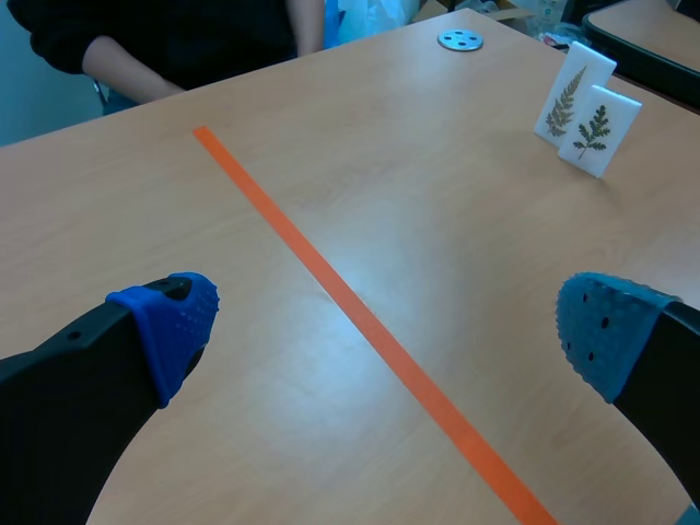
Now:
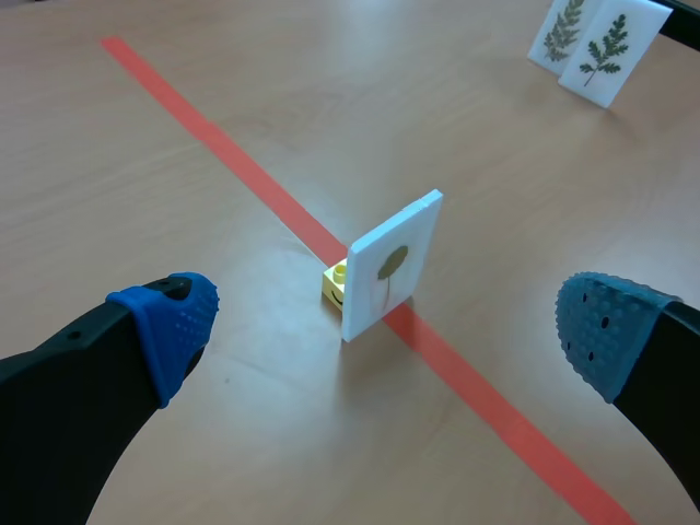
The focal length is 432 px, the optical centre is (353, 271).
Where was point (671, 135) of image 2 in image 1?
[656, 201]
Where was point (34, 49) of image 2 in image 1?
[148, 141]
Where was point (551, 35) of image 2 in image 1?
[551, 115]
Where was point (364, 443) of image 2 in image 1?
[354, 438]
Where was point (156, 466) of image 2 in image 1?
[216, 441]
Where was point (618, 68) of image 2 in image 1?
[604, 146]
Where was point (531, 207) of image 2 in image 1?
[512, 266]
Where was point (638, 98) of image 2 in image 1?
[632, 167]
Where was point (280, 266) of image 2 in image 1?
[308, 308]
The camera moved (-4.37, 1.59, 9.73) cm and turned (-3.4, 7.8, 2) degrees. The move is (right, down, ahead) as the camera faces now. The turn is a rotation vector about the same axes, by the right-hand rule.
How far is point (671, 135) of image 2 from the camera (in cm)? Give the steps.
In image 1: (656, 201)
Lens distortion: small
Without the rotation = (656, 201) rotated by (3.4, -7.8, -2) degrees = (575, 172)
Shift in x = 575 - 671 = -96 px
Pixels from centre = 575 - 353 = 222 px
Depth = (focal length * move right - pixels from centre * move ahead) / shift = (432 * (-4.37) - 222 * 9.73) / (-96) = (-1887.84 - 2160.06) / (-96) = -4047.9 / (-96) = 42.2 cm
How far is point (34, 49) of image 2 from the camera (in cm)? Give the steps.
In image 1: (148, 141)
Lens distortion: small
Without the rotation = (148, 141) rotated by (3.4, -7.8, -2) degrees = (60, 110)
Shift in y = 110 - 49 = 61 px
Pixels from centre = 110 - 271 = -161 px
Depth = (focal length * move down - pixels from centre * move ahead) / shift = (432 * 1.59 - (-161) * 9.73) / 61 = (686.88 - (-1566.53)) / 61 = 2253.41 / 61 = 36.9 cm
